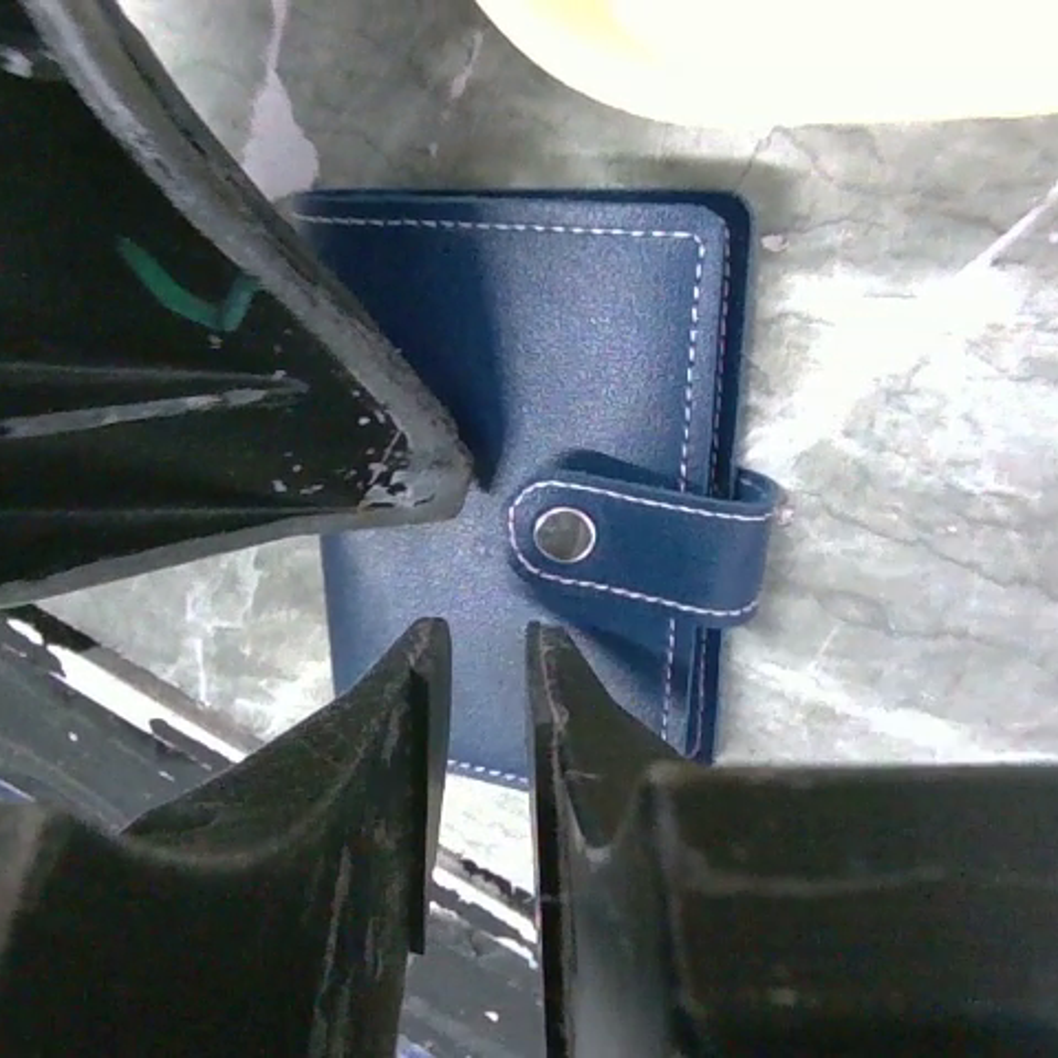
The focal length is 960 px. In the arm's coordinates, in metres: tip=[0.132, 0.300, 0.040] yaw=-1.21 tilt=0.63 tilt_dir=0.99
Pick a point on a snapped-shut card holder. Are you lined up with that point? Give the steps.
Snapped-shut card holder: at (565, 331)
Where the gripper would land, going straight down: (535, 594)
Offset right in the picture ≈ 0.005 m
Offset up in the picture ≈ 0.046 m
Picture right, in the arm's axes = (cos(yaw), sin(yaw)) = (cos(-1.21), sin(-1.21)) = (0.353, -0.936)
Picture up, in the arm's axes = (-sin(yaw), cos(yaw)) = (0.936, 0.353)
Move = offset right * picture right + offset up * picture up = 0.005 * (0.353, -0.936) + 0.046 * (0.936, 0.353) = (0.045, 0.012) m
Goal = tip + move = (0.132, 0.300) + (0.045, 0.012) = (0.177, 0.312) m
Distance to move = sqrt(0.045^2 + 0.012^2) = 0.047 m
Lined up (within 0.02 m)? 0.047 >= 0.02, so no
